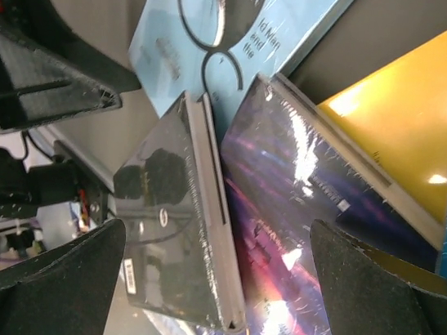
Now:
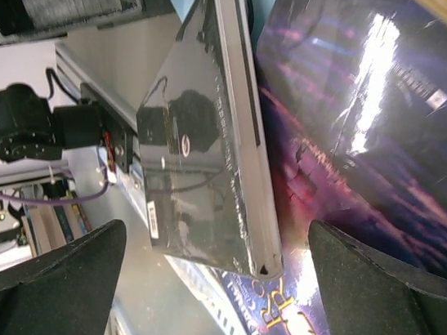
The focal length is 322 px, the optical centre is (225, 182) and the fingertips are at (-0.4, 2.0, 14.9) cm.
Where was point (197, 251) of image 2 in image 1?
[175, 308]
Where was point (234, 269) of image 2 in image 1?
[207, 324]
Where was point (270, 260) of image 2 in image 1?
[236, 316]
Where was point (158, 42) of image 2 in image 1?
[134, 120]
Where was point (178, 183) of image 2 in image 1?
[154, 234]
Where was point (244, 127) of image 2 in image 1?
[212, 205]
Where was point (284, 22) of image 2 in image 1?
[241, 135]
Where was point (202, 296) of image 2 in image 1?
out of view
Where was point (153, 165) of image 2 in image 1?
[129, 220]
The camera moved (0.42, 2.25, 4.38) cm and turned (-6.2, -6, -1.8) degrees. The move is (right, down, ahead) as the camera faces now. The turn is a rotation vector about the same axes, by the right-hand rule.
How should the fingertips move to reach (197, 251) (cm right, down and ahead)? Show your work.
Match in image 1: (175, 308)
Lens distortion: small, but the point shifts too little to triangulate reliably
Depth by eye ≈ 21.3 cm
Right of the camera = (x - centre x) × depth / focal length = (197 - 225) × 21.3 / 322 = -1.9 cm
Down from the camera = (y - centre y) × depth / focal length = (251 - 182) × 21.3 / 322 = 4.6 cm
Offset = (right, down, depth) - fingertips = (-1.9, 4.6, 21.3) - (-0.4, 2.0, 14.9) = (-1.5, 2.6, 6.4) cm
If I closed now, would that point be between the fingertips? no
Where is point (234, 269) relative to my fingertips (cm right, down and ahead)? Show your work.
Match in image 1: (207, 324)
Lens distortion: small, but the point shifts too little to triangulate reliably
Depth by eye ≈ 16.6 cm
Right of the camera = (x - centre x) × depth / focal length = (234 - 225) × 16.6 / 322 = 0.5 cm
Down from the camera = (y - centre y) × depth / focal length = (269 - 182) × 16.6 / 322 = 4.5 cm
Offset = (right, down, depth) - fingertips = (0.5, 4.5, 16.6) - (-0.4, 2.0, 14.9) = (0.9, 2.5, 1.7) cm
If I closed now, would that point be between the fingertips? no
